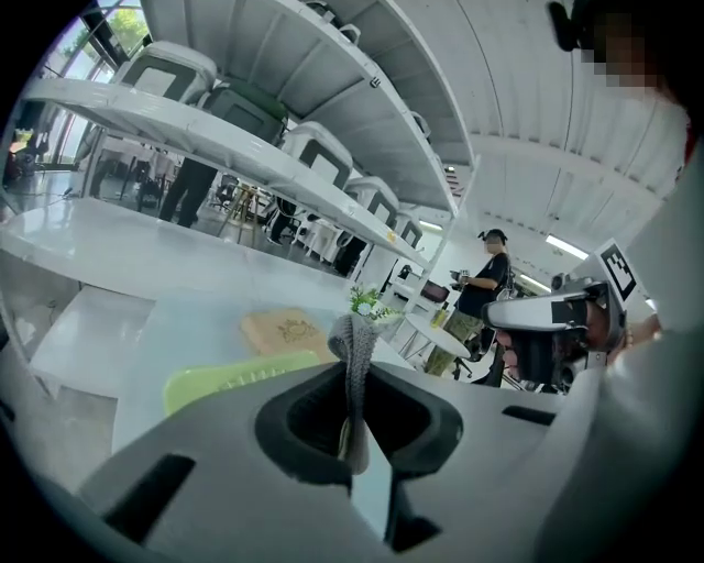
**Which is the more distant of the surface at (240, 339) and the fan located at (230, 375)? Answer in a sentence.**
The farther one is the surface at (240, 339).

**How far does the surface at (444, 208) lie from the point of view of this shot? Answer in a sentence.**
Its depth is about 1.02 metres.

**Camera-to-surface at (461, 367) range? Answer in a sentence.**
I'd say 2.28 metres.

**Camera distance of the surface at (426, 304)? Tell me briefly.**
1.58 metres or so.

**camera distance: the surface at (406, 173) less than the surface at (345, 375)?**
no

